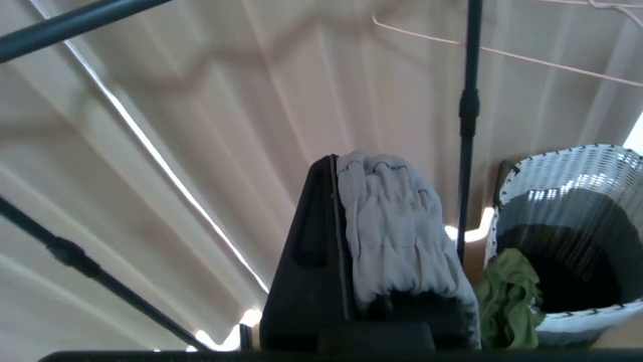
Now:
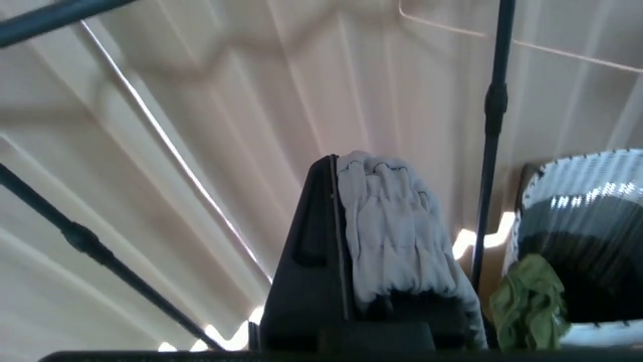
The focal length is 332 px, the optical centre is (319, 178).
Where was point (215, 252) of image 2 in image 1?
[204, 258]
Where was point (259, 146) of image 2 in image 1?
[244, 153]
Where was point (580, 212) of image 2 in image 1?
[555, 205]
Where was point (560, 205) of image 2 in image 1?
[536, 199]
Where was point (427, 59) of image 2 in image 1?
[404, 65]
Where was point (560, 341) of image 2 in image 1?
[536, 330]
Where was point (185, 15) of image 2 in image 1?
[165, 29]
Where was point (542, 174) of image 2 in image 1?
[518, 170]
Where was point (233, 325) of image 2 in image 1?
[224, 329]
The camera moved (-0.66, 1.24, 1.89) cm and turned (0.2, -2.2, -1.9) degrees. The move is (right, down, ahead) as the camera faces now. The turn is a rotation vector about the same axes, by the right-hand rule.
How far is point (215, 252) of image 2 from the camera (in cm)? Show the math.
In image 1: (204, 258)
Lens distortion: small
Corrected for the turn = (204, 258) rotated by (-0.2, 2.2, 1.9) degrees = (215, 255)
Disparity in y = 255 - 252 = 3 px, too small to triangulate
Estimated depth ≈ 98.2 cm
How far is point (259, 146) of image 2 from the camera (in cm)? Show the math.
In image 1: (244, 153)
Lens distortion: small
Corrected for the turn = (244, 153) rotated by (-0.2, 2.2, 1.9) degrees = (258, 152)
Disparity in y = 152 - 146 = 6 px, too small to triangulate
Estimated depth ≈ 75.0 cm
